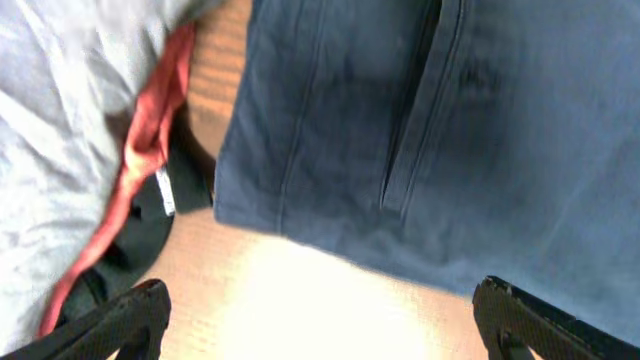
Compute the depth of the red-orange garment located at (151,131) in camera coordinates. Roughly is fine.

19 centimeters.

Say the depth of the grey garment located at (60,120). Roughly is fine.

18 centimeters.

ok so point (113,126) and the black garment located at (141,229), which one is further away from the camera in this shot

The black garment located at (141,229).

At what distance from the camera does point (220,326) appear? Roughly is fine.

22 centimeters.

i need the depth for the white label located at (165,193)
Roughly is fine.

20 centimeters.

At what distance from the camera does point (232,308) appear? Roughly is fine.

22 centimeters.

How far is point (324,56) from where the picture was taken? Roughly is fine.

21 centimeters.

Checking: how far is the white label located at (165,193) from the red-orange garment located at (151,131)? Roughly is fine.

4 centimeters.

